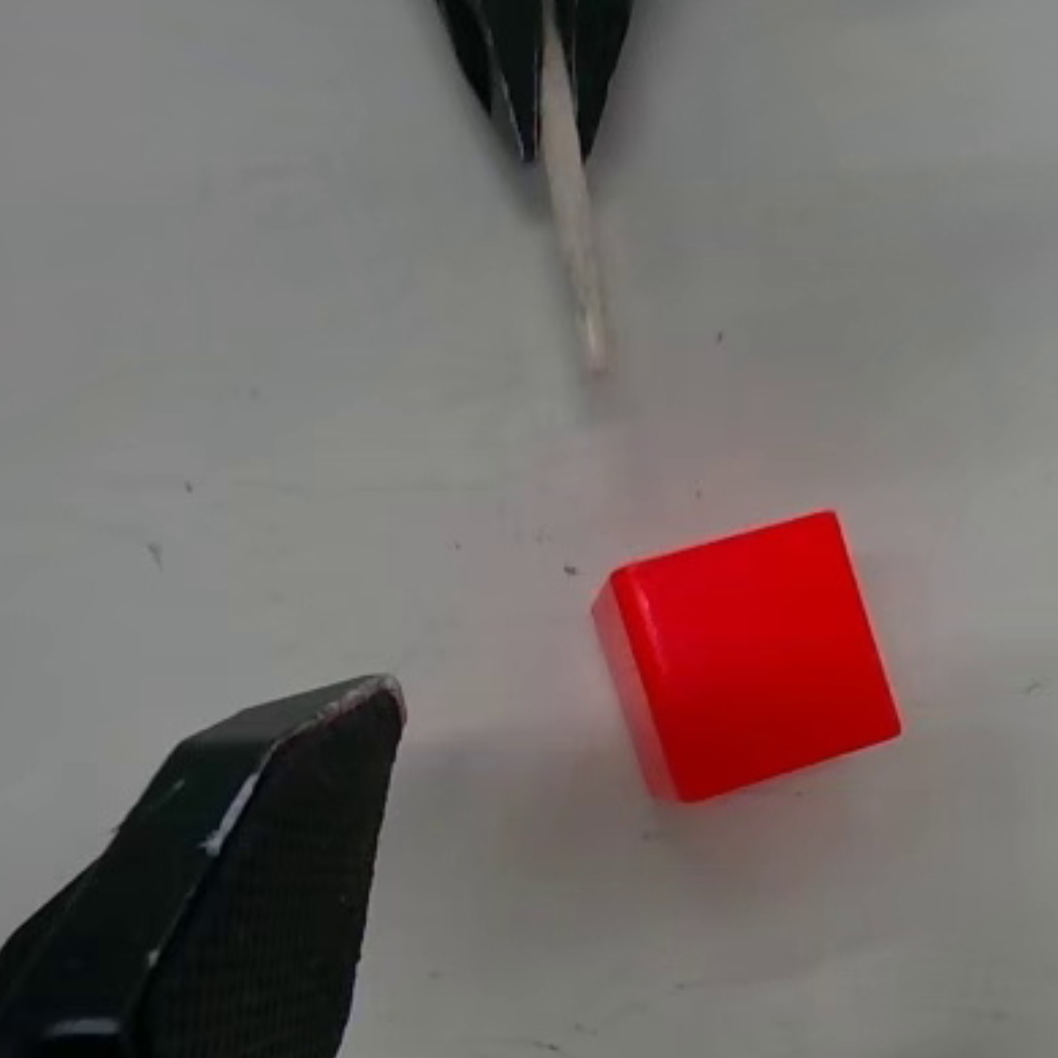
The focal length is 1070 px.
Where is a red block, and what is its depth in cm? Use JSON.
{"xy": [736, 638], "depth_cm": 12.2}
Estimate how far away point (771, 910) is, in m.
0.14
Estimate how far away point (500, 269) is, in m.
0.15
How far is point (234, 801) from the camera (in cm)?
6.7
